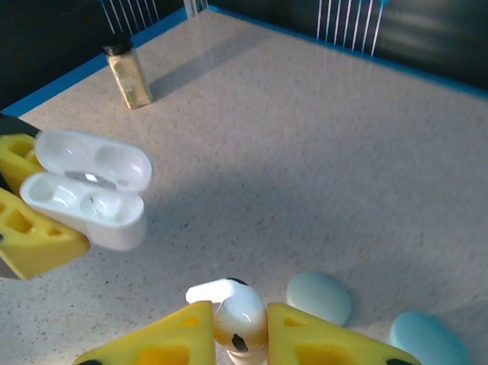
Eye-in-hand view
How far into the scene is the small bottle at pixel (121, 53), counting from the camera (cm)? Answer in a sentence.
From where the picture was taken, the small bottle at pixel (121, 53) is about 50.1 cm away.
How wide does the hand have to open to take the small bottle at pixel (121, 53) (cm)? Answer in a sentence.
Side to side, the width of the small bottle at pixel (121, 53) is about 4.0 cm.
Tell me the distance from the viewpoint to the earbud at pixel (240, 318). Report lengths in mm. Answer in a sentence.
Relative to the camera, the earbud at pixel (240, 318) sits at a depth of 87 mm.
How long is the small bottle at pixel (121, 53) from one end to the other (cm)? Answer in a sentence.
Along its longest axis, the small bottle at pixel (121, 53) measures 10.4 cm.
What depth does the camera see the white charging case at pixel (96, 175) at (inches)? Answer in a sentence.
Along the camera's viewing axis, the white charging case at pixel (96, 175) is 6.6 in out.
